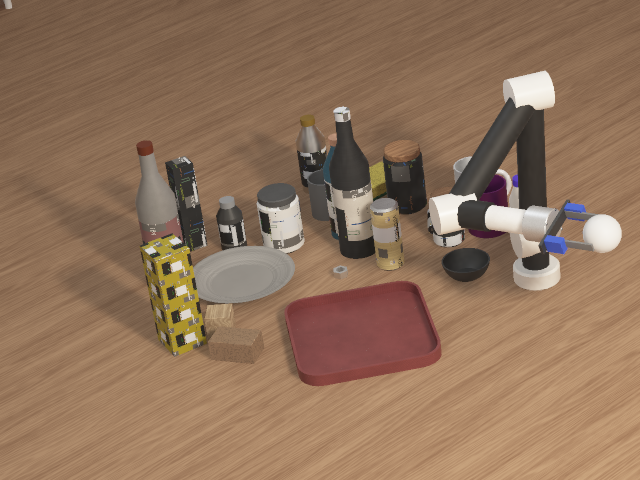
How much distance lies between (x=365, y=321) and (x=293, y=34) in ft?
4.496

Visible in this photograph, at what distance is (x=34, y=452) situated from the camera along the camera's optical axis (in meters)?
2.944

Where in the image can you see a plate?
(242, 274)

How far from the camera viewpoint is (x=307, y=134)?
355.9 cm

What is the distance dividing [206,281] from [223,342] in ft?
0.915

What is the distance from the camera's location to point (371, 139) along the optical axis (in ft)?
12.472

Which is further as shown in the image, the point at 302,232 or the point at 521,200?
the point at 302,232

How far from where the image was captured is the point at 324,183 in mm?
3543

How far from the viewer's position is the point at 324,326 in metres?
3.168

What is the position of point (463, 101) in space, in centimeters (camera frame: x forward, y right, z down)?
(390.9, 32.2, -31.0)

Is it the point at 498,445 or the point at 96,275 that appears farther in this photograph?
the point at 96,275

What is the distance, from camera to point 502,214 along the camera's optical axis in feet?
9.495

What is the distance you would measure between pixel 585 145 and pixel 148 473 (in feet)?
4.253

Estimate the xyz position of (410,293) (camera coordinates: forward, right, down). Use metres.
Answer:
(3.229, 0.168, 0.099)

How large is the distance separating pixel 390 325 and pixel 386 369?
149 mm

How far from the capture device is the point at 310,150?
3.564 metres

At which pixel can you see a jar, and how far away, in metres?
(405, 175), 3.444 metres

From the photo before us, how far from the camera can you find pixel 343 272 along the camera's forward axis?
10.842 feet

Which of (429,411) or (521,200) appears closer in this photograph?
(429,411)
